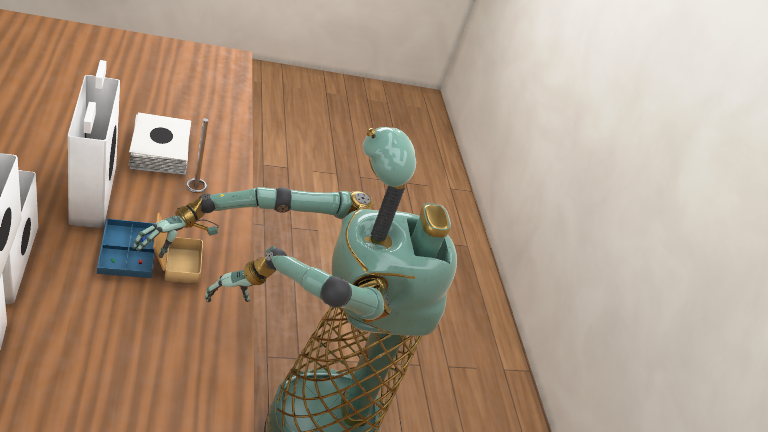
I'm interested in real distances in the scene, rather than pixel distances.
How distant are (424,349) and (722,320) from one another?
132.3 centimetres

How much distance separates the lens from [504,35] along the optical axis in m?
3.943

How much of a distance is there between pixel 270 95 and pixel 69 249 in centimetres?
228.8

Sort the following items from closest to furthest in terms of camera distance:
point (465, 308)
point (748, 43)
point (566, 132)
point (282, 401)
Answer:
point (748, 43) → point (282, 401) → point (566, 132) → point (465, 308)

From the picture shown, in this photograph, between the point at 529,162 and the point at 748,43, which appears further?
the point at 529,162

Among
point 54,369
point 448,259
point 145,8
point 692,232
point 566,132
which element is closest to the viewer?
point 54,369

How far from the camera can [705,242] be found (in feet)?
7.562

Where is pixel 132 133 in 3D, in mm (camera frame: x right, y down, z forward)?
(-878, -288, 2561)

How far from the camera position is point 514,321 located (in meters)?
3.463

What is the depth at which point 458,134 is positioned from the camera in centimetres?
443.2

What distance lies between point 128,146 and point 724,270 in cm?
196.5

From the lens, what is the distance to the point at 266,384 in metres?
2.843

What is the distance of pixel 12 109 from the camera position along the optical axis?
8.145ft

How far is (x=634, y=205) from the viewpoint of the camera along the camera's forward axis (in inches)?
105.42

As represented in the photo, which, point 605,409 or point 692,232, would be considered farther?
point 605,409

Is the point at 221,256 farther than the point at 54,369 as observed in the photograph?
Yes

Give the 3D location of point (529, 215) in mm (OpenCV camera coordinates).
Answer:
(684, -2, 3448)

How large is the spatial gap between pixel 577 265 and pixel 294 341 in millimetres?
1203

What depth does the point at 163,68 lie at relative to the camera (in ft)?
9.478

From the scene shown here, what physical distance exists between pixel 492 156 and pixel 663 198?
4.829 ft

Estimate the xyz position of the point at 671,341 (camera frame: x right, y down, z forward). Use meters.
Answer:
(0.943, 0.412, 2.407)

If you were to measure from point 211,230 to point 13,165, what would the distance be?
1.723ft

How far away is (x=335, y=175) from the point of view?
12.748ft
